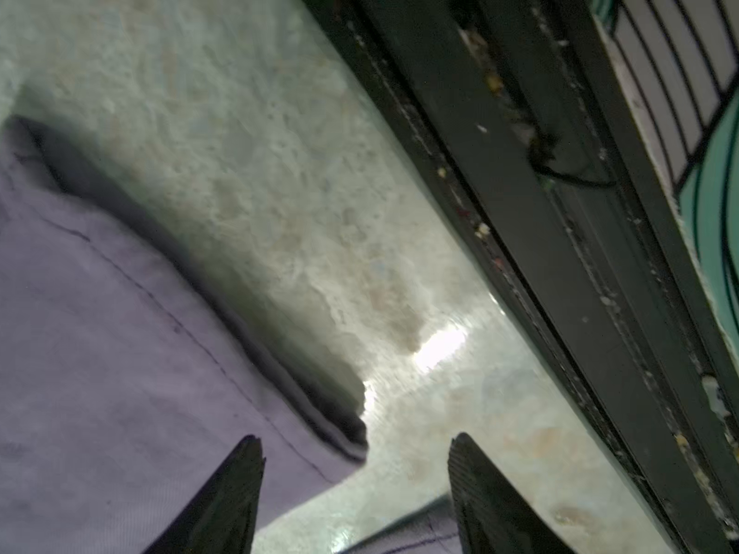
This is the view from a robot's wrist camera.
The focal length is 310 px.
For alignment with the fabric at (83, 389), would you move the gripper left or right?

left

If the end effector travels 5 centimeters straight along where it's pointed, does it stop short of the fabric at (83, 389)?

no

